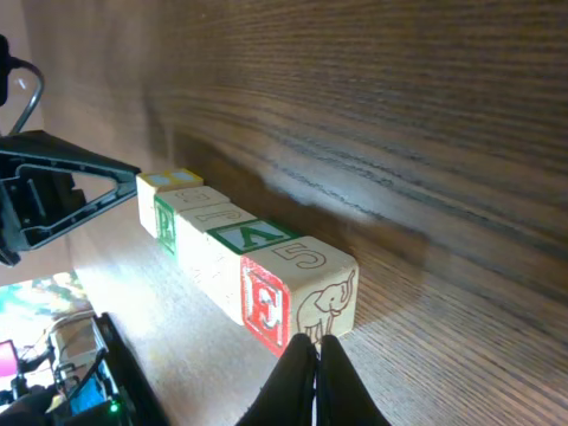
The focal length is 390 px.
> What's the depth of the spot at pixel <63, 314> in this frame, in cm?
233.6 cm
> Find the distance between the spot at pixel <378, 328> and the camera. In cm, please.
13.1 cm
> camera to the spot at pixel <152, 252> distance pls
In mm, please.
348 mm
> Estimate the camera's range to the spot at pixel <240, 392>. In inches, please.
9.6 in
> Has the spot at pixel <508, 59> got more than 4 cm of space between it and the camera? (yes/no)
Yes
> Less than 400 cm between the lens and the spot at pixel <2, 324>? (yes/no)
Yes
